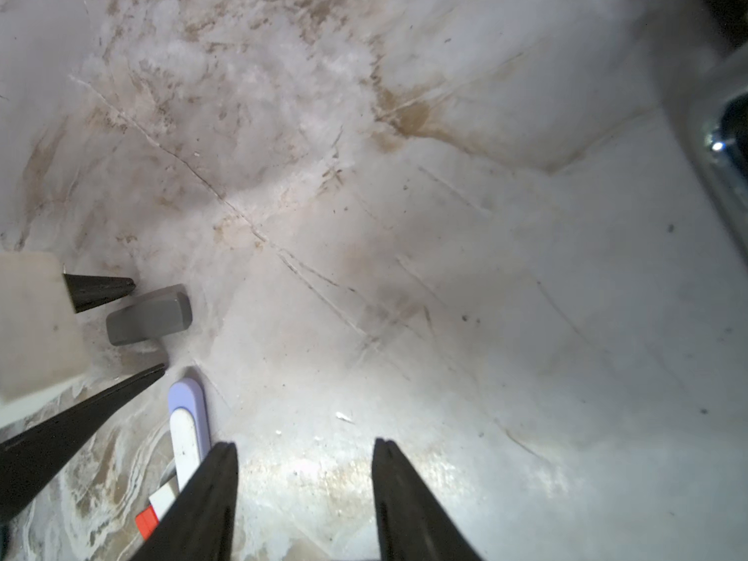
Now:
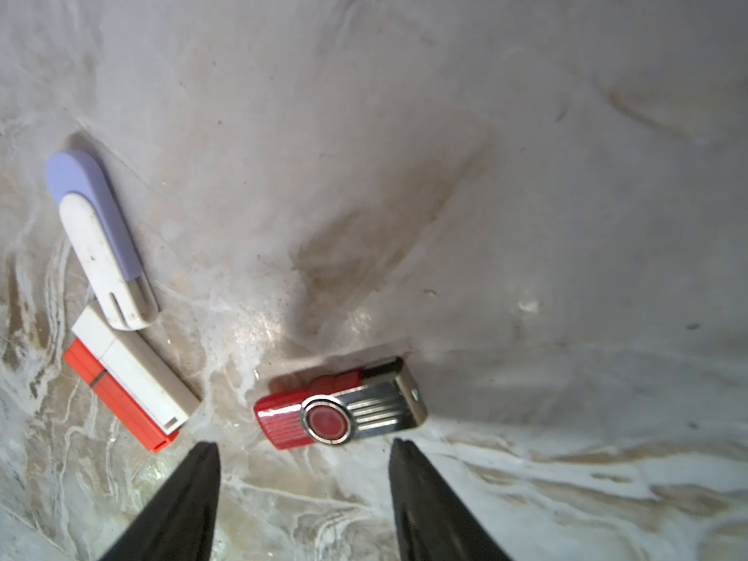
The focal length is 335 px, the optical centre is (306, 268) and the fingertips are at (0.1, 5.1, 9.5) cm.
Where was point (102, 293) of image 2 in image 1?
[182, 479]
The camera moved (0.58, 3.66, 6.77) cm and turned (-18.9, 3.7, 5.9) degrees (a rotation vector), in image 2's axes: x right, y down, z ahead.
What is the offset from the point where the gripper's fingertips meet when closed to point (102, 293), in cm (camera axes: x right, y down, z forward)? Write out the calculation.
Match in image 1: (182, 479)
Lens distortion: small
With the camera's turn undone = (182, 479) rotated by (18.9, -3.7, -5.9) degrees = (190, 361)
Shift in x = 190 - 102 = 88 px
Pixels from centre = 190 - 306 = -116 px
Depth = (focal length · move right - pixels from centre · move ahead) / shift = (335 · 0.58 - (-116) · 6.77) / 88 = (194.3 - (-785.32)) / 88 = 979.62 / 88 = 11.1 cm
Right of the camera = (x - centre x) · depth / focal length = (102 - 306) · 11.1 / 335 = -6.8 cm
Down from the camera = (y - centre y) · depth / focal length = (293 - 268) · 11.1 / 335 = 0.8 cm
From the fingertips = (right, down, depth) - fingertips = (-6.8, 0.8, 11.1) - (0.1, 5.1, 9.5) = (-6.9, -4.3, 1.6) cm
Between the fingers? no
